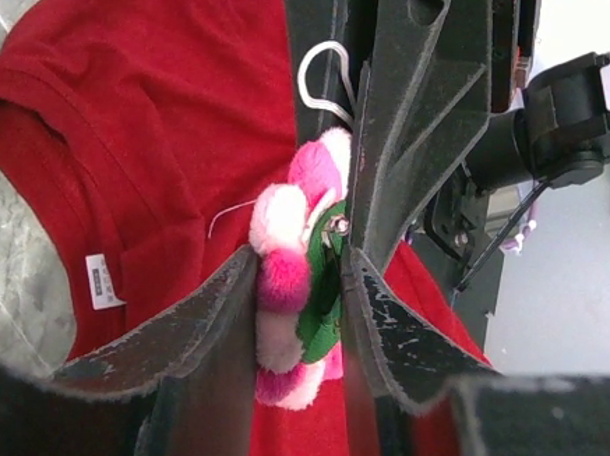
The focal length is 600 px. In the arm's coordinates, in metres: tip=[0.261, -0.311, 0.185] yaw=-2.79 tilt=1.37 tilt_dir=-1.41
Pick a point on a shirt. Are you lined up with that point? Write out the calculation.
Shirt: at (141, 116)
Going straight down, the gripper lands at: (45, 338)
Gap right in the image: about 0.020 m
Gap up in the image: about 0.112 m
Image right, in the arm's axes = (cos(yaw), sin(yaw)) = (cos(-2.79), sin(-2.79)) = (-0.939, -0.344)
Image up, in the arm's axes = (-sin(yaw), cos(yaw)) = (0.344, -0.939)
Move = gap right * image right + gap up * image up = 0.020 * (-0.939, -0.344) + 0.112 * (0.344, -0.939) = (0.020, -0.112) m
New position = tip + move = (0.261, -0.311) + (0.020, -0.112) = (0.281, -0.423) m
Distance to move = sqrt(0.020^2 + (-0.112)^2) = 0.114 m
Lined up (within 0.02 m)? 0.114 >= 0.02, so no
